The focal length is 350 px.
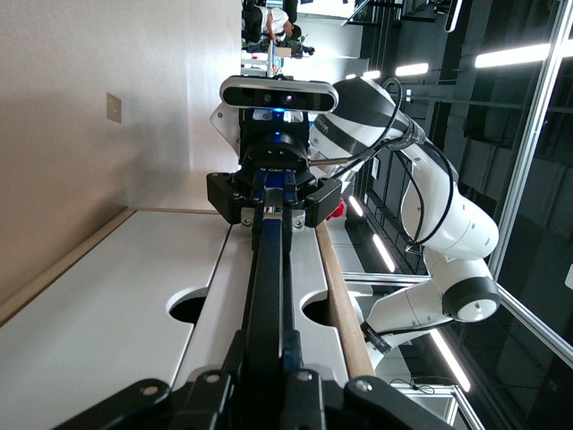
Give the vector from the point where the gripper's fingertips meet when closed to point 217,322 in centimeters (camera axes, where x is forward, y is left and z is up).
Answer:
(3.8, 3.2, 0.2)

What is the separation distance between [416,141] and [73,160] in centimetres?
44.8

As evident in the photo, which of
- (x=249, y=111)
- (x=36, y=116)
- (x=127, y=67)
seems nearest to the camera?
(x=36, y=116)

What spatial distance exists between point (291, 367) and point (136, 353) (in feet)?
0.305

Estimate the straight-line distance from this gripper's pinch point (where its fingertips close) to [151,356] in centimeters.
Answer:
6.0

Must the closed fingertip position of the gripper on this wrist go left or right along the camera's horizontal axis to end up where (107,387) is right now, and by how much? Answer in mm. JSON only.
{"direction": "left", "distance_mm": 72}

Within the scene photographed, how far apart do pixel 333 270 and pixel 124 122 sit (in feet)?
0.841

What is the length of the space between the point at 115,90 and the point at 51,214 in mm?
146

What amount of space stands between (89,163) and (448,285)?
2.000 feet

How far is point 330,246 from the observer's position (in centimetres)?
30.6

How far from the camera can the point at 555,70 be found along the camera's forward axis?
1344 mm

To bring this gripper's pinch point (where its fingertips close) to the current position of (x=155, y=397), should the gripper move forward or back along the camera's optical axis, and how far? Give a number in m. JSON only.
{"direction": "back", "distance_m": 0.057}

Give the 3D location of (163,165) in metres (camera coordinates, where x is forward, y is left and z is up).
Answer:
(0.473, 0.172, 0.073)

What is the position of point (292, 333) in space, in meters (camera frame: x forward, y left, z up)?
(0.153, -0.001, -0.051)

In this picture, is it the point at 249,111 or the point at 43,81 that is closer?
the point at 43,81

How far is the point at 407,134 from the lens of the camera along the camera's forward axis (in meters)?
0.514

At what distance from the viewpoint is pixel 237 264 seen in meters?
0.268

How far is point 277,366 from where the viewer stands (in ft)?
0.419

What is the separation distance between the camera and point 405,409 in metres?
0.098

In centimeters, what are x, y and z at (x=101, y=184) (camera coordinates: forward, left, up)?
(30.8, 16.8, 3.0)

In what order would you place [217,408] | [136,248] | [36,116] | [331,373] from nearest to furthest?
1. [217,408]
2. [331,373]
3. [36,116]
4. [136,248]

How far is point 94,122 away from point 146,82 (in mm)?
132

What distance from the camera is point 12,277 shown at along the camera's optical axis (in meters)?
0.208

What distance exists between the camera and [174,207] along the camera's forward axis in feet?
1.756

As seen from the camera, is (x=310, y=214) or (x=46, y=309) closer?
(x=46, y=309)

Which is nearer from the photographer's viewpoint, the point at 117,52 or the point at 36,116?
the point at 36,116

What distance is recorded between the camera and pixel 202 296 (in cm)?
23.8
